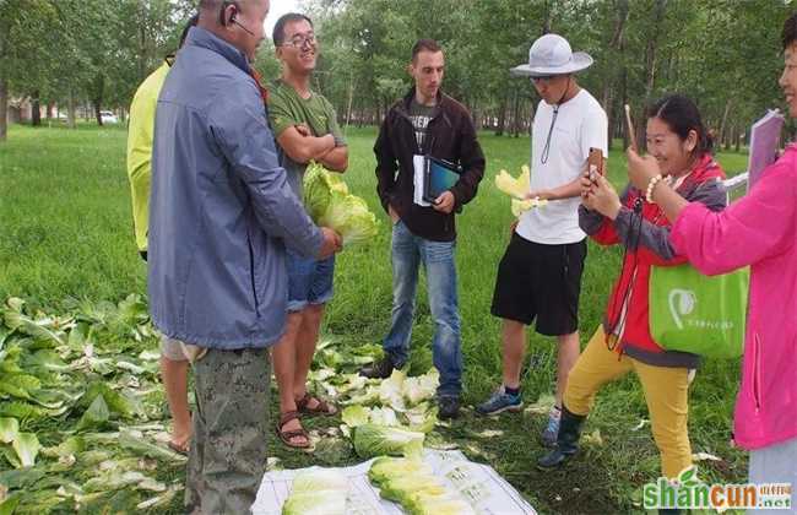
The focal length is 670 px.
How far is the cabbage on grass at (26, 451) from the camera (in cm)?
349.6
